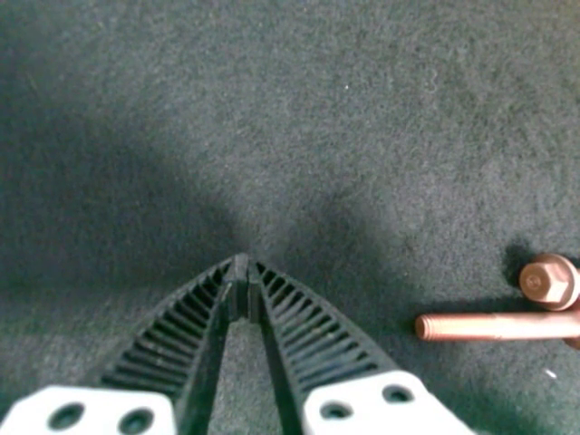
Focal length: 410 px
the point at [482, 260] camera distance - 17 centimetres
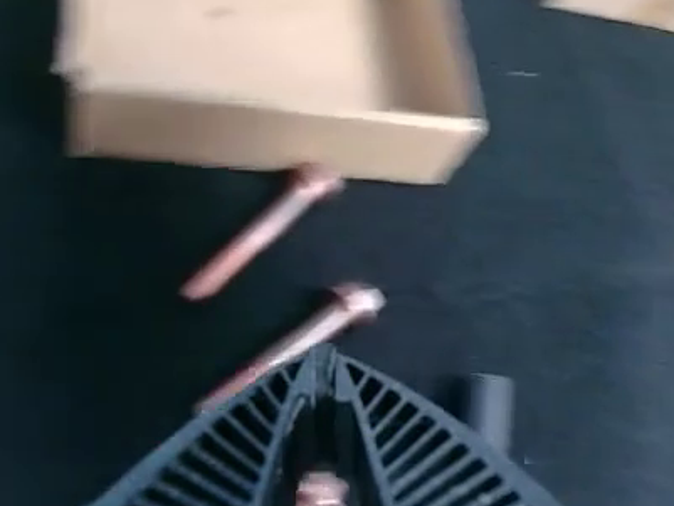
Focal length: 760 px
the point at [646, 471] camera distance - 29 centimetres
